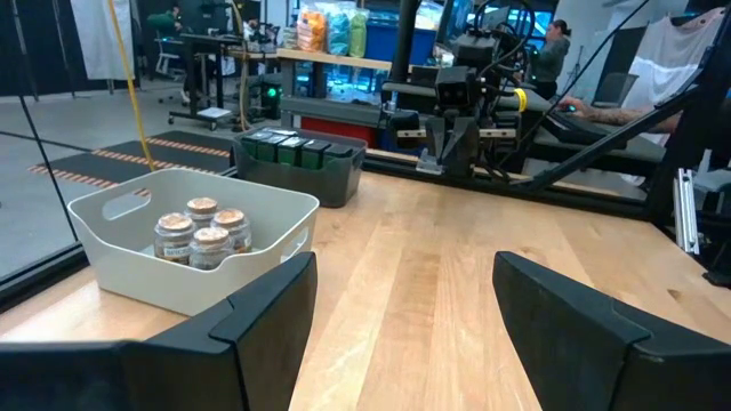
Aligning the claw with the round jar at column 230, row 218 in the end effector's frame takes 14.9cm to the left and 7.9cm down.
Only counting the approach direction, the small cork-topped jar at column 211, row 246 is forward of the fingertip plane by 20.2cm.
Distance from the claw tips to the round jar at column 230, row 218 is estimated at 29.9cm.
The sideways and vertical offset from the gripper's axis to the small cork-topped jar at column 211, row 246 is 15.1cm to the left and 8.9cm down.
